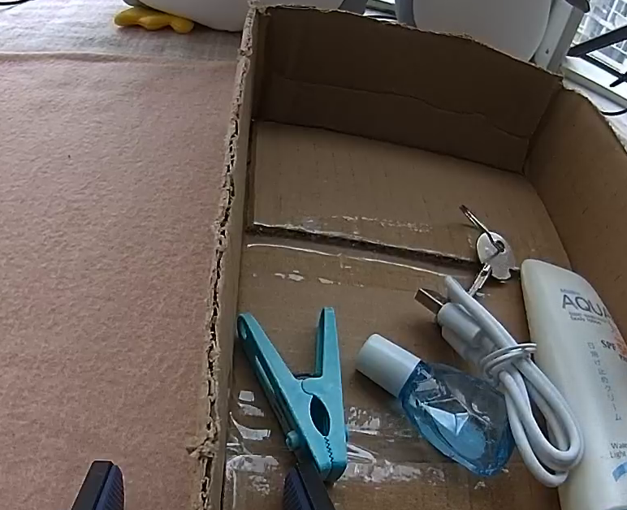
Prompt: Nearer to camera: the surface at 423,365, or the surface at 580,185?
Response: the surface at 423,365

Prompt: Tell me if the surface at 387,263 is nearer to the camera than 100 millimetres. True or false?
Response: false

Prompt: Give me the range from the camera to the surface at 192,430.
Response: approx. 131 millimetres

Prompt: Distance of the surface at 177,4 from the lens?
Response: approx. 301 millimetres

